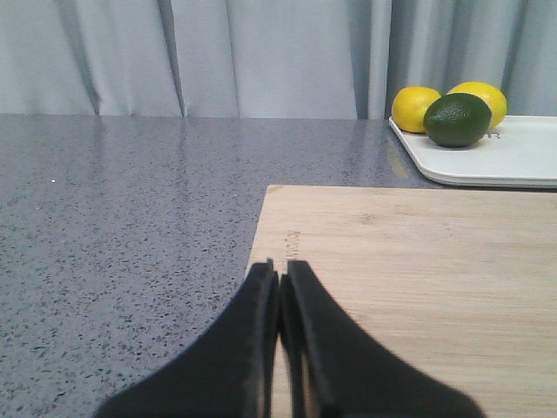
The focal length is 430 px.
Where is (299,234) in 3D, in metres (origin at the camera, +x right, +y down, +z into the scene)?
(0.014, 0.031, 0.296)

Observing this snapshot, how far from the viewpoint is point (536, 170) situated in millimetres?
454

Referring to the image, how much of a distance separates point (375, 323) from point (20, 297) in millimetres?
207

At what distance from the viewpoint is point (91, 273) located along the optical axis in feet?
0.919

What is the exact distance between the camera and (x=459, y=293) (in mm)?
239

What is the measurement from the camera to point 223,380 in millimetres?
63

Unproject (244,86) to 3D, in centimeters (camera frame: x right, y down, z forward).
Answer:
(-5.4, -16.2, 67.3)

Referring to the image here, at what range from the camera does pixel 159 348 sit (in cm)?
21.8

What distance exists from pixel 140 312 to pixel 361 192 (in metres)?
0.203

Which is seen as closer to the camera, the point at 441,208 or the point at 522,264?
the point at 522,264

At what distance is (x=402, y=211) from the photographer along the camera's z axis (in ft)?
1.094

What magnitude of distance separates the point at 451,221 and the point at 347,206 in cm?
7.7

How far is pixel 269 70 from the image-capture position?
661 mm

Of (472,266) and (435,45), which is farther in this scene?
(435,45)

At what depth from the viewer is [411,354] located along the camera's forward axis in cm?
19.7

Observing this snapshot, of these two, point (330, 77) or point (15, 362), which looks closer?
point (15, 362)

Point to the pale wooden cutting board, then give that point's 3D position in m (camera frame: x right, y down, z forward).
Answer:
(418, 288), at (0.078, 0.056, 0.242)

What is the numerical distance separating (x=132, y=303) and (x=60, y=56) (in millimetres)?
545
